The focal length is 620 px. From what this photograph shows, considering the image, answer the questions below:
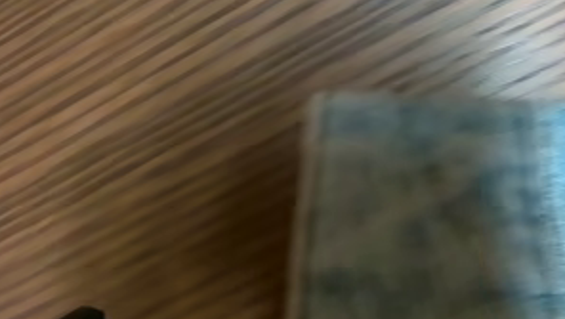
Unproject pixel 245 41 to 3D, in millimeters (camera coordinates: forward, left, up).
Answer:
(138, 8, 26)

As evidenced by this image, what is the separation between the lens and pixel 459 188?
0.124 metres

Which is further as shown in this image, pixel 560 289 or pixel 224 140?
pixel 224 140

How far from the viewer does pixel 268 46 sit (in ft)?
0.449

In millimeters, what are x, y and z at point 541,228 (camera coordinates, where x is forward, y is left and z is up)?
(119, -52, -14)

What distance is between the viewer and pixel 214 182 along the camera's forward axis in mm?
141

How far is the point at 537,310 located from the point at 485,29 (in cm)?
5.8

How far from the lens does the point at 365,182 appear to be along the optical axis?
132mm

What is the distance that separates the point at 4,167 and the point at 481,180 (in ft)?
0.358

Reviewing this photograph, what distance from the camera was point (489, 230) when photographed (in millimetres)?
122

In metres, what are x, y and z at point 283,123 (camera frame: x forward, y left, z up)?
(0.137, -0.001, 0.008)

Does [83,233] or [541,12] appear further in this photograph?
[83,233]

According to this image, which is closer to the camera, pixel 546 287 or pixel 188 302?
pixel 546 287

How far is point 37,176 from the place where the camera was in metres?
0.152

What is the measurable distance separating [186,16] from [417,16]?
0.051 m

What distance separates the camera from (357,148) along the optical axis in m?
0.133

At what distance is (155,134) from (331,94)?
41 mm

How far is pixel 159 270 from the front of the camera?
146 millimetres

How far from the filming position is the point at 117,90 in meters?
0.146

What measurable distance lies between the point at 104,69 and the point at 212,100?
27mm
